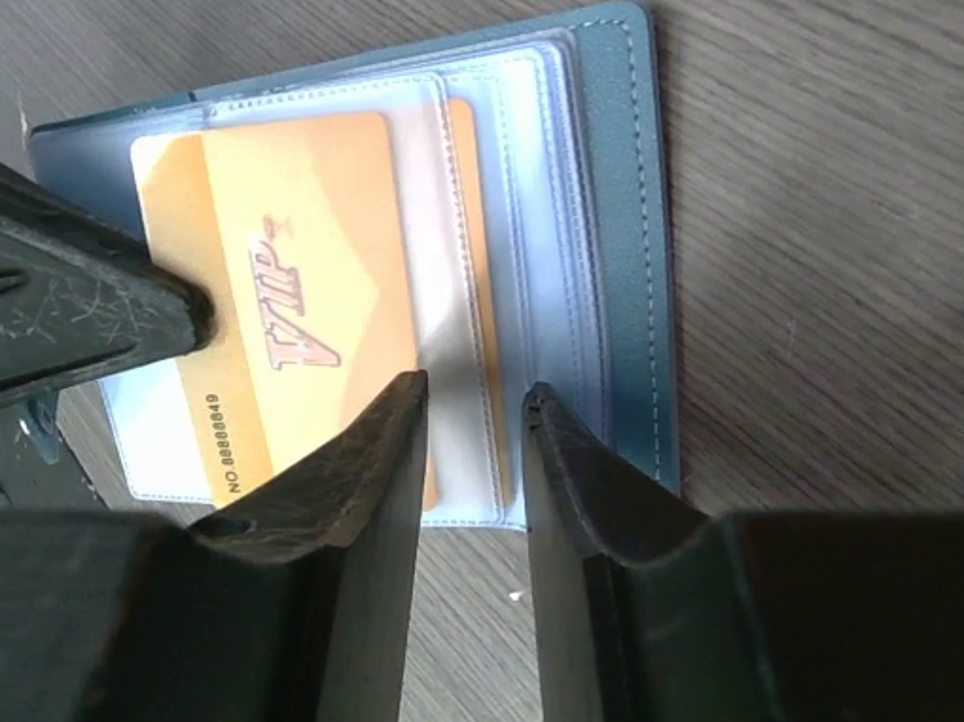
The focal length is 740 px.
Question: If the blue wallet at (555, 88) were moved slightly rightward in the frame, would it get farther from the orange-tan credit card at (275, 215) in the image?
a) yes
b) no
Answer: a

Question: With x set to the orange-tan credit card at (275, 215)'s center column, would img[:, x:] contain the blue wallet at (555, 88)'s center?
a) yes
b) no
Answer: a

